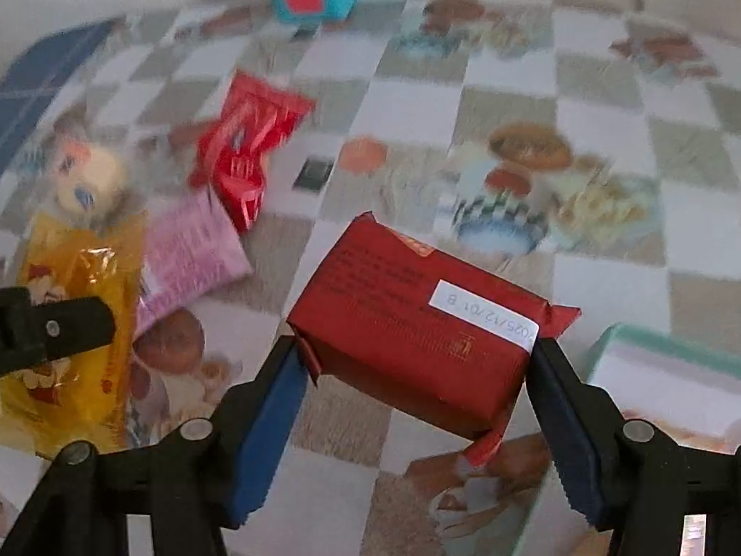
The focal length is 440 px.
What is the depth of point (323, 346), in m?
0.102
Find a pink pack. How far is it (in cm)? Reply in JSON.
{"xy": [195, 254], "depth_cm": 20.7}
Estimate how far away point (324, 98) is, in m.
0.301
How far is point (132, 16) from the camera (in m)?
0.430
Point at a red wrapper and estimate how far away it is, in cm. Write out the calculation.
Location: (417, 328)
Edges: (317, 270), (521, 384)
Size in the image = sqrt((521 - 317)**2 + (384 - 270)**2) = 234 px
Actual size ~ 5.8 cm
Depth = focal length * actual size / size in the image = 440 * 5.8 / 234 = 10.9 cm
